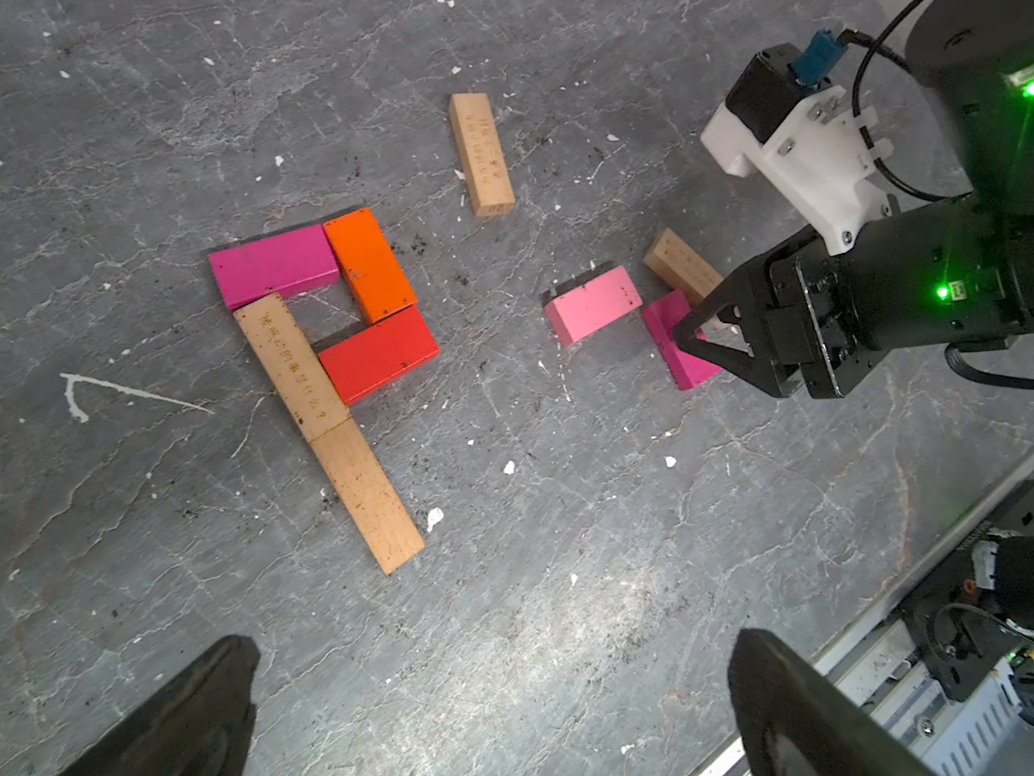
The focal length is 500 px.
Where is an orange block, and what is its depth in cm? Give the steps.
Pixel: (370, 266)
Opposite edges: (344, 215), (393, 313)
Size in pixels = √((393 - 344)² + (313 - 215)²) = 110 px
True size ≈ 6.0 cm
Depth = focal length × true size / size in pixels = 500 × 6.0 / 110 = 27.3 cm
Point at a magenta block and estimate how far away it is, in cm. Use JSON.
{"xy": [665, 313], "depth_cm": 33.8}
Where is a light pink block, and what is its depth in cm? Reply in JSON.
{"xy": [590, 306], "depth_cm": 32.2}
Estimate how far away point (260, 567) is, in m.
0.25
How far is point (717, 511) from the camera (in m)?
0.34
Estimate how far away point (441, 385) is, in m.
0.30
